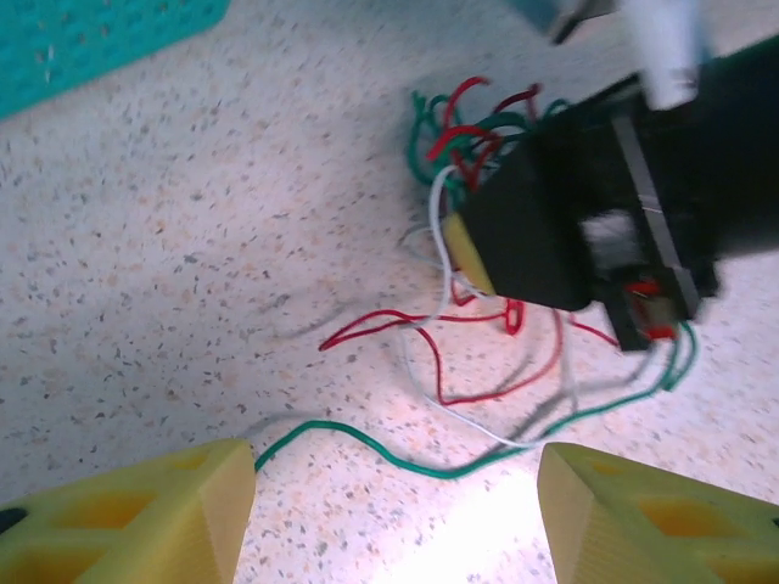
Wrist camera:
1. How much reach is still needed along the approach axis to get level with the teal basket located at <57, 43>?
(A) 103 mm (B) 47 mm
(A) 103 mm
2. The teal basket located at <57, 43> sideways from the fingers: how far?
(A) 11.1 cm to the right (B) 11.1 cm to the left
(B) 11.1 cm to the left
